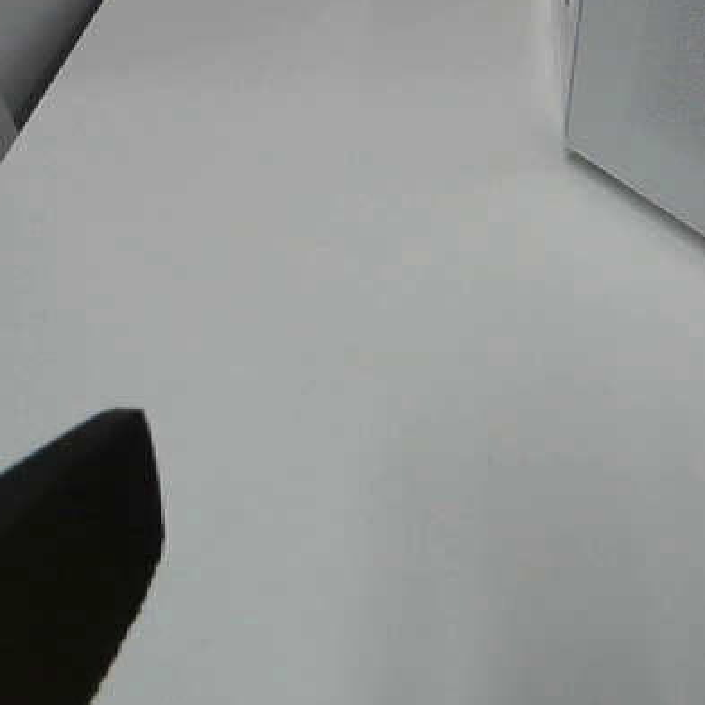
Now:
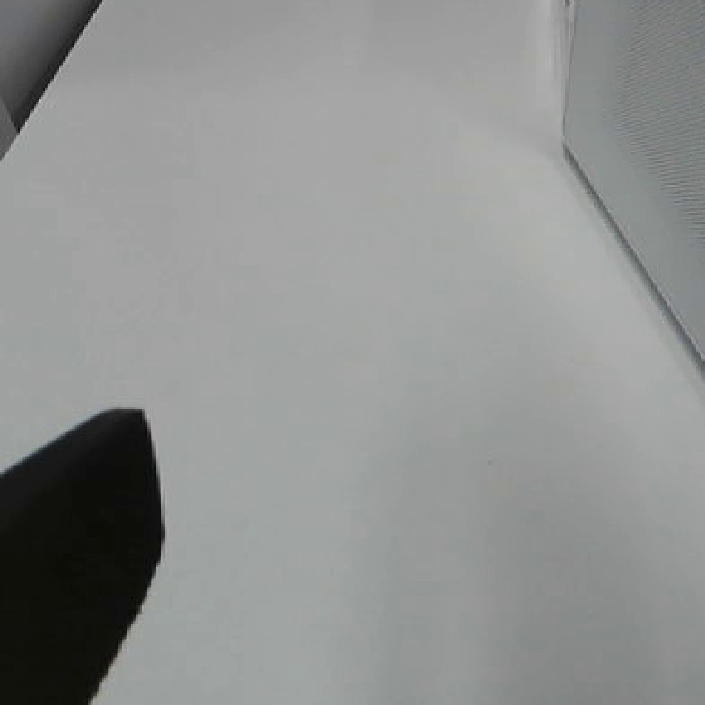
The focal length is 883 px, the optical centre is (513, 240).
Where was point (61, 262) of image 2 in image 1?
[62, 263]
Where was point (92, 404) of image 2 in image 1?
[92, 404]
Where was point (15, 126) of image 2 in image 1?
[16, 126]
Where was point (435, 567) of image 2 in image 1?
[433, 567]
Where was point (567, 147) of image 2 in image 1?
[572, 150]
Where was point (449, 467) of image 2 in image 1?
[447, 467]
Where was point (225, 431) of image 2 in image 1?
[224, 431]
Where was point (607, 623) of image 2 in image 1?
[604, 622]
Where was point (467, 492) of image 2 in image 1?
[465, 492]
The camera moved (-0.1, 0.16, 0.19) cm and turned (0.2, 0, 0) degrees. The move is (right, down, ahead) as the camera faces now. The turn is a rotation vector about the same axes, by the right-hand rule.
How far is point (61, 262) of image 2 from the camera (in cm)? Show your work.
Same point in image 1: (62, 263)
Lens distortion: small
With the camera's turn undone = (62, 263) rotated by (-0.2, 0, 0) degrees = (62, 266)
Shift in y = 266 - 262 = 4 px, too small to triangulate
Depth by eye ~ 45.6 cm
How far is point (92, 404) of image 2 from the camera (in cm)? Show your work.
Same point in image 1: (92, 404)
Lens distortion: small
With the camera's turn undone = (92, 404) rotated by (-0.2, 0, 0) degrees = (92, 407)
Shift in y = 407 - 404 = 3 px, too small to triangulate
Depth by eye ~ 39.5 cm
